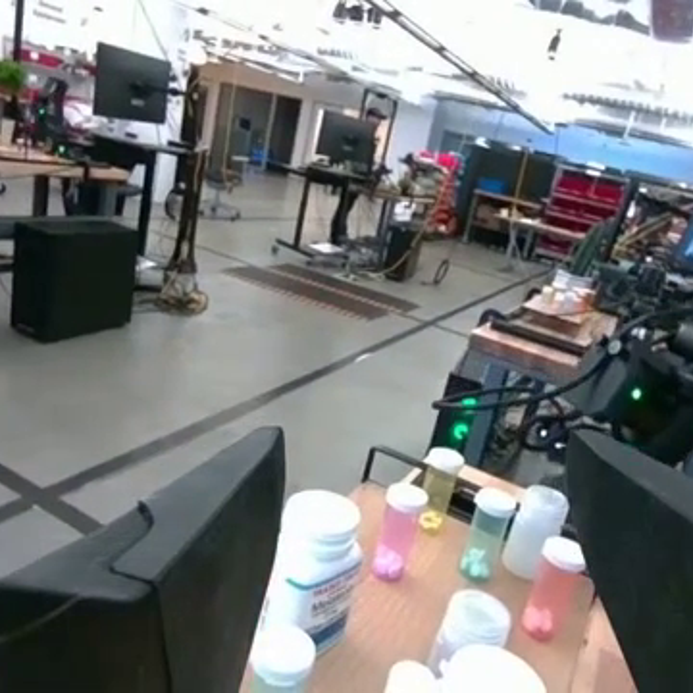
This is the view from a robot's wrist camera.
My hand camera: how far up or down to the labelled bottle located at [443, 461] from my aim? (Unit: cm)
18.3 centimetres down

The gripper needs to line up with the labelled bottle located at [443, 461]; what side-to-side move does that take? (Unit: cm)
3.6 centimetres to the right

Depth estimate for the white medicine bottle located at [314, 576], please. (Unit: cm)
31.5 centimetres

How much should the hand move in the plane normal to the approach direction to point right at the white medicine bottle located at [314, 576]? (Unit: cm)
4.4 centimetres to the left, 15.9 centimetres down

